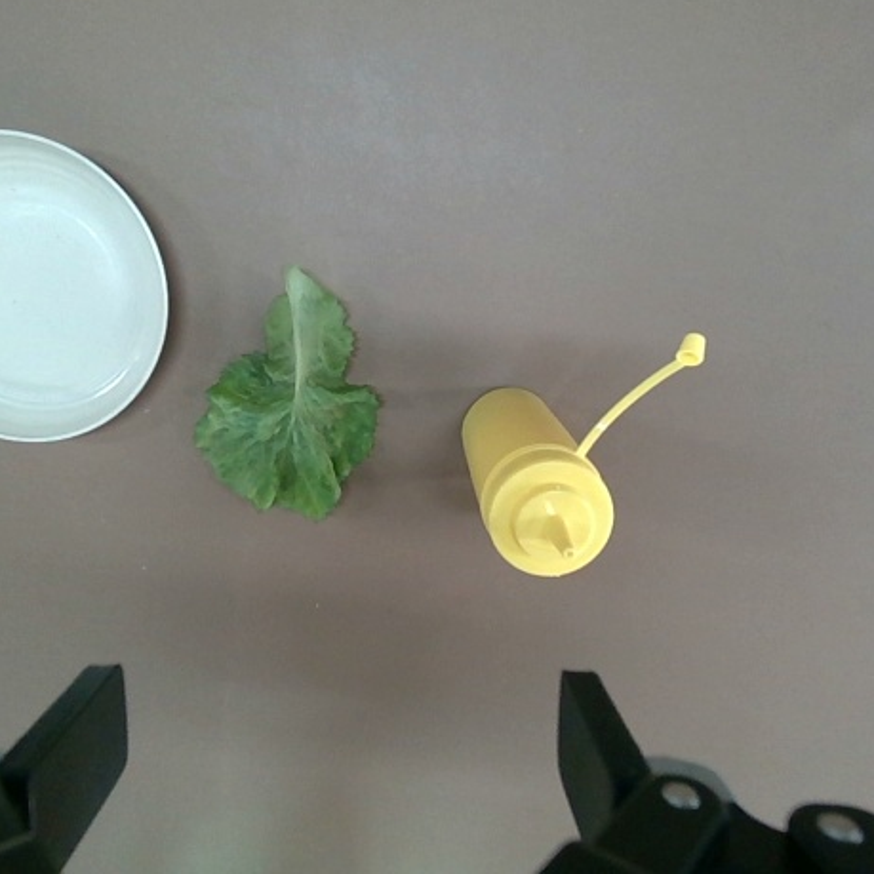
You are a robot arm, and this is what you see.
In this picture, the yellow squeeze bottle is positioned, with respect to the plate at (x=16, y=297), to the right.
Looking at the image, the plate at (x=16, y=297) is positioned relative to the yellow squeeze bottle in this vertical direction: up.
